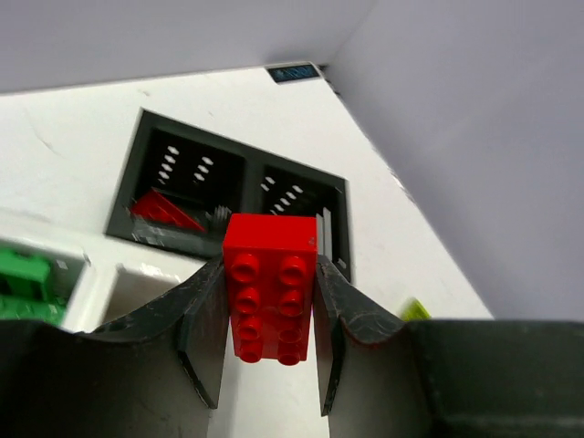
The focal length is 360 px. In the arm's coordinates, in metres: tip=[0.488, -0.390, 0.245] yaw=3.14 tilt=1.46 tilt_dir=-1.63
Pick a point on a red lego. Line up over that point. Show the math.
Red lego: pixel (269, 283)
Spot straight below the gripper: (272, 262)
Error right in the picture ~ -0.008 m
Error up in the picture ~ -0.016 m
Picture right, in the arm's axes = (cos(yaw), sin(yaw)) = (cos(3.14), sin(3.14)) = (-1.000, 0.002)
Picture up, in the arm's axes = (-sin(yaw), cos(yaw)) = (-0.002, -1.000)
Move = error right * picture right + error up * picture up = -0.008 * (-1.000, 0.002) + (-0.016) * (-0.002, -1.000) = (0.008, 0.016) m
Goal = tip + move = (0.488, -0.390) + (0.008, 0.016) = (0.496, -0.374) m
Length of the move = sqrt(0.008**2 + 0.016**2) = 0.018 m
Lined up already (within 0.02 m)? 0.018 < 0.02, so yes
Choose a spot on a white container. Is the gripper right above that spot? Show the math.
White container: pixel (102, 285)
Spot straight below the gripper: (272, 262)
Error right in the picture ~ -0.062 m
Error up in the picture ~ 0.012 m (measured parallel to the ground, though from here the point appears below the landing spot)
Picture right, in the arm's axes = (cos(yaw), sin(yaw)) = (cos(3.14), sin(3.14)) = (-1.000, 0.002)
Picture up, in the arm's axes = (-sin(yaw), cos(yaw)) = (-0.002, -1.000)
Move = error right * picture right + error up * picture up = -0.062 * (-1.000, 0.002) + 0.012 * (-0.002, -1.000) = (0.062, -0.012) m
Goal = tip + move = (0.488, -0.390) + (0.062, -0.012) = (0.550, -0.402) m
Length of the move = sqrt(0.062**2 + (-0.012)**2) = 0.063 m
Lined up (within 0.02 m)? 0.063 >= 0.02, so no
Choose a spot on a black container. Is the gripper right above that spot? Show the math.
Black container: pixel (245, 164)
Spot straight below the gripper: (272, 262)
Error right in the picture ~ 0.016 m (measured parallel to the ground, though from here the point appears left of the landing spot)
Error up in the picture ~ 0.131 m
Picture right, in the arm's axes = (cos(yaw), sin(yaw)) = (cos(3.14), sin(3.14)) = (-1.000, 0.002)
Picture up, in the arm's axes = (-sin(yaw), cos(yaw)) = (-0.002, -1.000)
Move = error right * picture right + error up * picture up = 0.016 * (-1.000, 0.002) + 0.131 * (-0.002, -1.000) = (-0.016, -0.131) m
Goal = tip + move = (0.488, -0.390) + (-0.016, -0.131) = (0.472, -0.521) m
Length of the move = sqrt((-0.016)**2 + (-0.131)**2) = 0.132 m
Lined up (within 0.02 m)? 0.132 >= 0.02, so no
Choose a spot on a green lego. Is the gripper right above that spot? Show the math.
Green lego: pixel (22, 285)
Spot straight below the gripper: (272, 262)
Error right in the picture ~ -0.106 m
Error up in the picture ~ 0.016 m (measured parallel to the ground, though from here the point appears below the landing spot)
Picture right, in the arm's axes = (cos(yaw), sin(yaw)) = (cos(3.14), sin(3.14)) = (-1.000, 0.002)
Picture up, in the arm's axes = (-sin(yaw), cos(yaw)) = (-0.002, -1.000)
Move = error right * picture right + error up * picture up = -0.106 * (-1.000, 0.002) + 0.016 * (-0.002, -1.000) = (0.106, -0.016) m
Goal = tip + move = (0.488, -0.390) + (0.106, -0.016) = (0.594, -0.406) m
Length of the move = sqrt(0.106**2 + (-0.016)**2) = 0.107 m
Lined up (within 0.02 m)? 0.107 >= 0.02, so no
